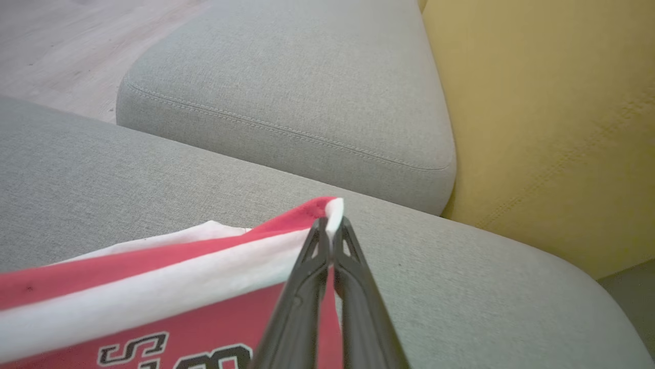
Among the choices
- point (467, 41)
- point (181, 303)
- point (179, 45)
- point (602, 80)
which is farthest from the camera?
point (467, 41)

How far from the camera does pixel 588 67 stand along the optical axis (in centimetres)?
26.6

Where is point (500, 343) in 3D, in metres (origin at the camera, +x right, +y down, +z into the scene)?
(0.136, 0.109, 0.195)

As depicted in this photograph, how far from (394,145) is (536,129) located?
0.594ft

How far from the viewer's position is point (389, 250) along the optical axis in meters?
0.229

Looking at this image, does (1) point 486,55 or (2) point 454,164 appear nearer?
(2) point 454,164

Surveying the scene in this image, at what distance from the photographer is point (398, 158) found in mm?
377

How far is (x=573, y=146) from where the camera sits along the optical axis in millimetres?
279

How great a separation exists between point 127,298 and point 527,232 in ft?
1.504

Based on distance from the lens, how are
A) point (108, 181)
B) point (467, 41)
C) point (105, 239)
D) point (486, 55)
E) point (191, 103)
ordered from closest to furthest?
point (105, 239), point (108, 181), point (191, 103), point (486, 55), point (467, 41)

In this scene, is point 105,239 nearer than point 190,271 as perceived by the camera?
No

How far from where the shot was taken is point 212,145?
0.364m

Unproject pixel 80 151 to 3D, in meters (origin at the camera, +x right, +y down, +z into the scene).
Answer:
(-0.227, -0.049, 0.222)

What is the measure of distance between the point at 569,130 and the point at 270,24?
0.530 m

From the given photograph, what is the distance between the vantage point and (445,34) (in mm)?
694

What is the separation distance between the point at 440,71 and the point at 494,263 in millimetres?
586

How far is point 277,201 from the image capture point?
237mm

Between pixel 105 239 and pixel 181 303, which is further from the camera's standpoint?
pixel 105 239

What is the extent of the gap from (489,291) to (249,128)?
0.344m

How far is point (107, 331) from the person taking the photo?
0.136 metres

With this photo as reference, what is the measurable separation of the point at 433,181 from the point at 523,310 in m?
0.218

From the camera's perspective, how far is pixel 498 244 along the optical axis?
286 millimetres

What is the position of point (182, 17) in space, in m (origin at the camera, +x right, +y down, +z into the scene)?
(-0.753, -0.968, 1.263)
